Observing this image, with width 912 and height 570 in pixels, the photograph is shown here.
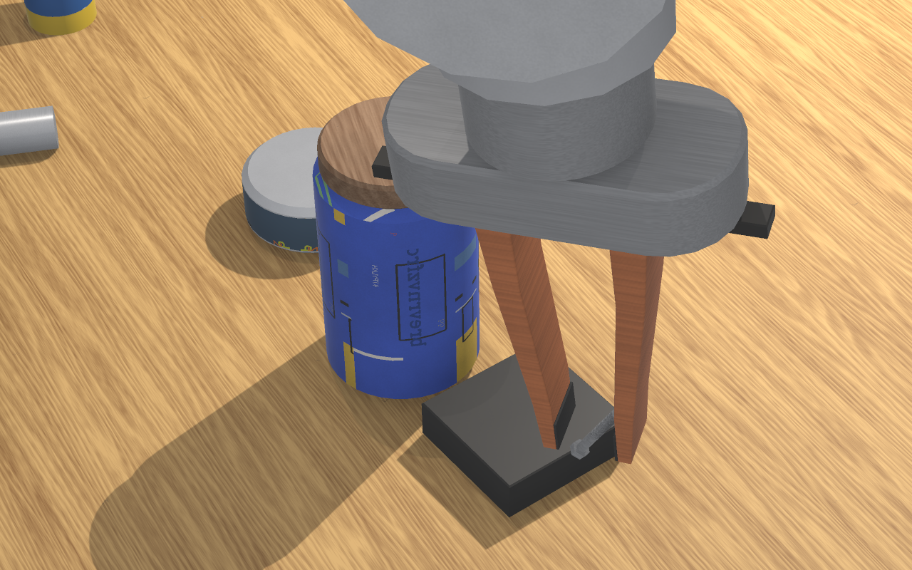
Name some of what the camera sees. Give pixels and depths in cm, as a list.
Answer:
- jar (389, 271): 102.6 cm

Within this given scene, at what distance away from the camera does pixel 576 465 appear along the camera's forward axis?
1042mm

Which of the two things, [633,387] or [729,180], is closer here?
[729,180]

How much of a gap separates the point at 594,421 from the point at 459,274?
0.343 feet

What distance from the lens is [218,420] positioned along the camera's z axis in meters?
1.086

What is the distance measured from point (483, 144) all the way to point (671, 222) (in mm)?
61

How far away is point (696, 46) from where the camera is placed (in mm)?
1340

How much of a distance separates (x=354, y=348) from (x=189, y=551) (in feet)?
0.462

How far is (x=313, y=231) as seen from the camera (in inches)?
46.13

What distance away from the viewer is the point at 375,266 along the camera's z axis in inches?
40.36

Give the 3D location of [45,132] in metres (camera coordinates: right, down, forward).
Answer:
(-0.256, -0.095, 1.249)

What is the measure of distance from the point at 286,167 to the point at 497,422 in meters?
0.237

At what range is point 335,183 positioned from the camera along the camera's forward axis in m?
1.008

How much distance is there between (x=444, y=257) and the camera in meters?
1.030

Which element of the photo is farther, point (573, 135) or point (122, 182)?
point (122, 182)

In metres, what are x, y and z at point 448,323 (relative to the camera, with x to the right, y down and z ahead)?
(-0.004, 0.020, 1.062)

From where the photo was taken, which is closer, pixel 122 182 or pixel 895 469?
pixel 895 469

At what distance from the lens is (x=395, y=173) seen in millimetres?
635
